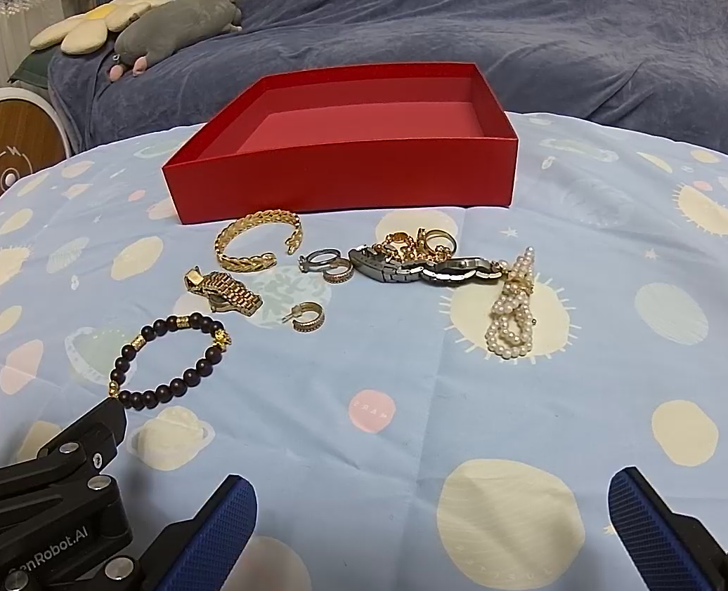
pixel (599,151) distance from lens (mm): 338
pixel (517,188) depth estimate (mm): 295
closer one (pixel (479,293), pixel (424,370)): pixel (424,370)
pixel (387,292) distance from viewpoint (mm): 227
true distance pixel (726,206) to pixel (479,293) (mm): 271
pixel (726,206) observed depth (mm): 274
